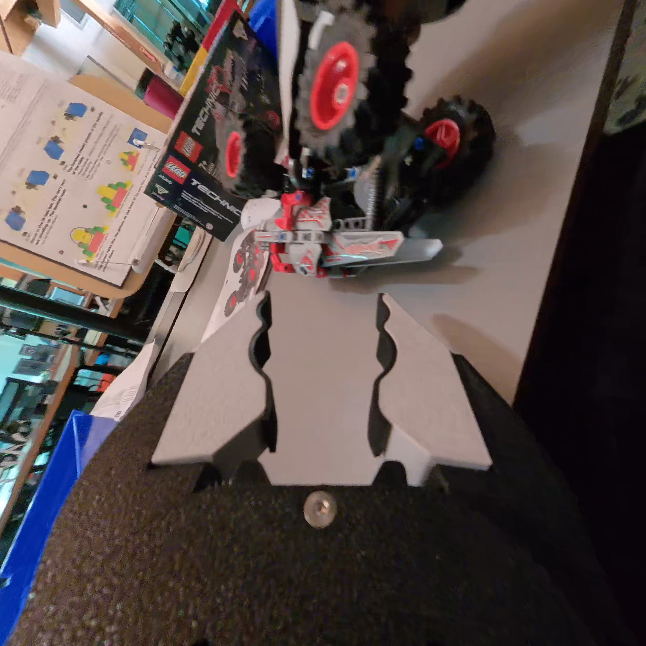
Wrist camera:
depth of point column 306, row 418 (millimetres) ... 213
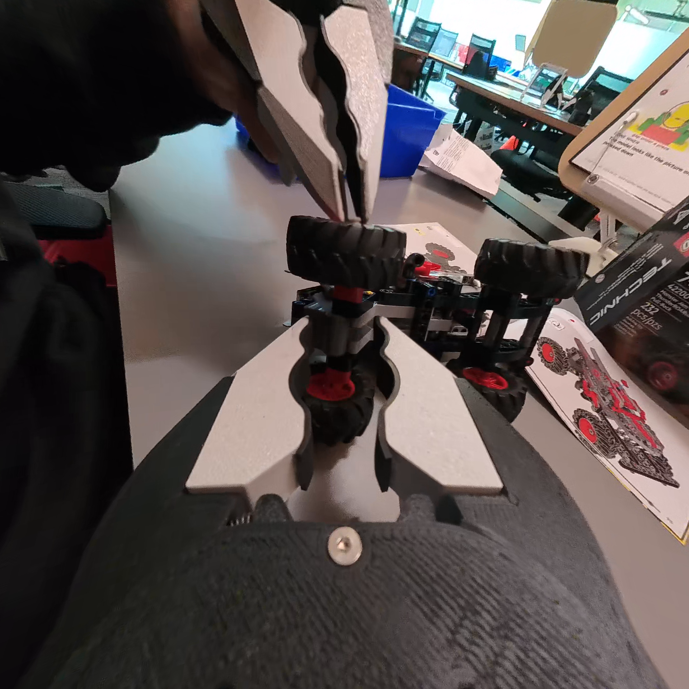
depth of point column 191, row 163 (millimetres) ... 374
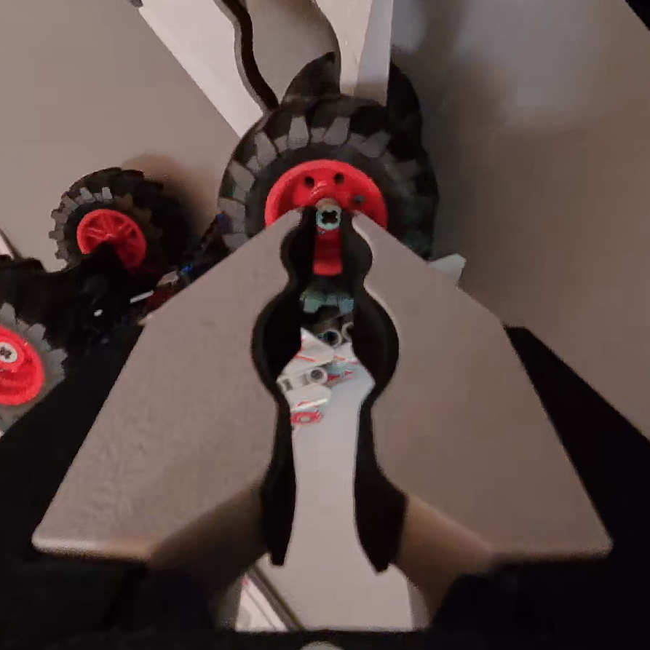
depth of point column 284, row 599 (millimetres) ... 298
